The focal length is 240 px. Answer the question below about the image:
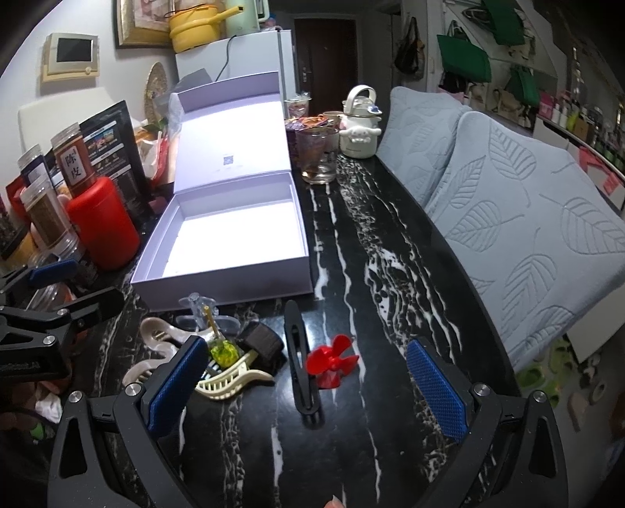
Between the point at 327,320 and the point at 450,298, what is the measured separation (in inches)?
6.32

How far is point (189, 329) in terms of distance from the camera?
0.823 ft

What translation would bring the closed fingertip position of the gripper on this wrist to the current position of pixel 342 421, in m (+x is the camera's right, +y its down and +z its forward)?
(0.030, 0.102, 0.052)

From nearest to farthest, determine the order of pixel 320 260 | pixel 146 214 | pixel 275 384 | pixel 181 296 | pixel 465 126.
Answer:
pixel 275 384 < pixel 181 296 < pixel 320 260 < pixel 465 126 < pixel 146 214

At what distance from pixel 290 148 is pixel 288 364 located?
451 millimetres

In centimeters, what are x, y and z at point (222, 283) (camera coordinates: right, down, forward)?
(-9.4, 1.9, 25.5)

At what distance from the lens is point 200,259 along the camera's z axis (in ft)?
1.099

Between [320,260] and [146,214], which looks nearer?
[320,260]

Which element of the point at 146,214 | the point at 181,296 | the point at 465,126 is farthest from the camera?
the point at 146,214

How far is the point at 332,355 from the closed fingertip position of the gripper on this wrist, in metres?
0.084

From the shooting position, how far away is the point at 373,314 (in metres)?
0.260

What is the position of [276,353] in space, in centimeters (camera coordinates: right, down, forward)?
(-2.9, 8.0, 21.0)

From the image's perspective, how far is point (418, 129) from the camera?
0.654 m

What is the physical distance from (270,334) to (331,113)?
0.815m

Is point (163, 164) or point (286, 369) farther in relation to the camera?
point (163, 164)

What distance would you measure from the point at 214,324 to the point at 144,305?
17.7 cm

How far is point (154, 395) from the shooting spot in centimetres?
6.1

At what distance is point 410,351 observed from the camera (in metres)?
0.103

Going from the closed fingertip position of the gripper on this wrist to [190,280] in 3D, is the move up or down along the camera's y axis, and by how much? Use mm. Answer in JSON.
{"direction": "up", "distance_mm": 21}

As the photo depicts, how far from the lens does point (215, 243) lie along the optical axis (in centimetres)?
35.9

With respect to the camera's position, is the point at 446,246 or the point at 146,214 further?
the point at 146,214

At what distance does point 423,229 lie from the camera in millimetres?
363

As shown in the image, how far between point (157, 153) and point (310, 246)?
38.7 cm

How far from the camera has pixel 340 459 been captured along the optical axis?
156 millimetres

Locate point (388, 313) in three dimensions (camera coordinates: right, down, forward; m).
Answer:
(0.092, 0.053, 0.259)

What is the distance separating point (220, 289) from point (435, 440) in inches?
10.83

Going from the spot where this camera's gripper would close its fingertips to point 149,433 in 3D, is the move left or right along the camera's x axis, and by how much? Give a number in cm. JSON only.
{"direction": "left", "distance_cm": 4.8}
